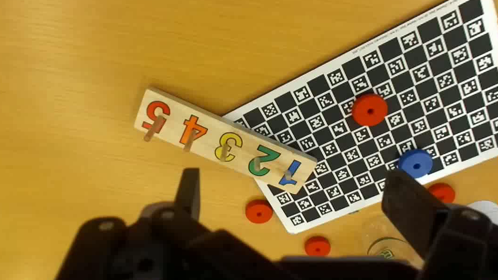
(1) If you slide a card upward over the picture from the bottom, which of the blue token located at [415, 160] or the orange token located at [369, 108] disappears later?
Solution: the orange token
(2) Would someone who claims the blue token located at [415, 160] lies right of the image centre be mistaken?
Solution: no
